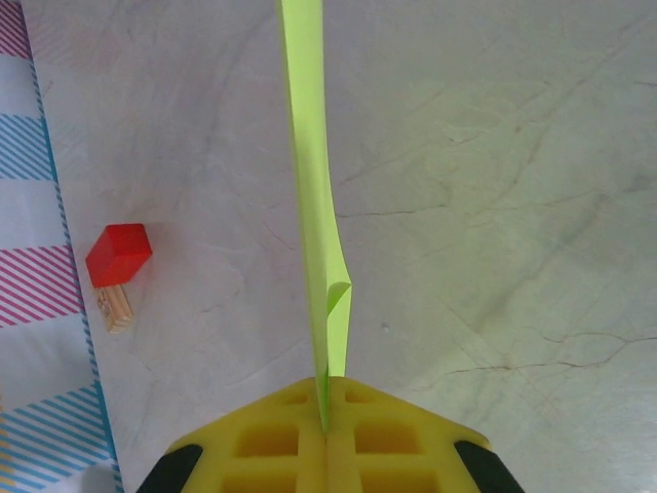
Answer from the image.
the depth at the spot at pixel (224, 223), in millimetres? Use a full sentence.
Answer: Along the camera's viewing axis, the spot at pixel (224, 223) is 263 mm out.
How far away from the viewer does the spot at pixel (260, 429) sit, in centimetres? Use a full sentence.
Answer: Looking through the camera, the spot at pixel (260, 429) is about 7.1 cm away.
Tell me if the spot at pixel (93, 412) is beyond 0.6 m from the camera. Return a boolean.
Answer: false
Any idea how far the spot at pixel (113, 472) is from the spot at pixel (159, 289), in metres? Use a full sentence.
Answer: Taking depth into account, the spot at pixel (113, 472) and the spot at pixel (159, 289) are 0.289 m apart.
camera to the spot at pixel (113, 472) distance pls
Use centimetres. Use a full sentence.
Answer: Measured from the camera, the spot at pixel (113, 472) is 46.5 cm away.
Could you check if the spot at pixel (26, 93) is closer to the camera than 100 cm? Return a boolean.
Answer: true
